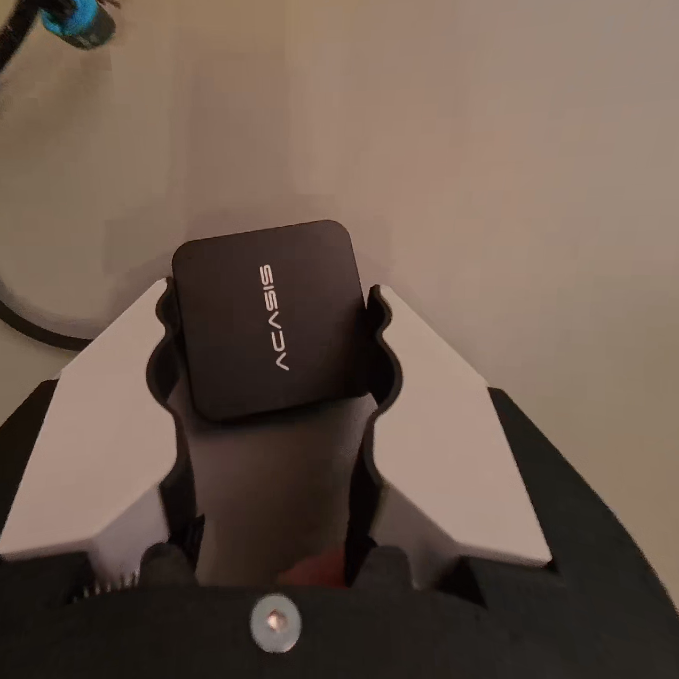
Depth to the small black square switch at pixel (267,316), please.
about 13.7 centimetres

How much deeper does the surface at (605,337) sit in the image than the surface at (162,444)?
about 10.6 centimetres

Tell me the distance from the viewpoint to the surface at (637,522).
about 16.4 centimetres

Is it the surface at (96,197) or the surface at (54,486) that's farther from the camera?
the surface at (96,197)

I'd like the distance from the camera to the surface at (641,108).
about 20.8 centimetres

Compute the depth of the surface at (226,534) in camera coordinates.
about 13.7 centimetres

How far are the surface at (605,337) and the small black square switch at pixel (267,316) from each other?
about 12.8 centimetres

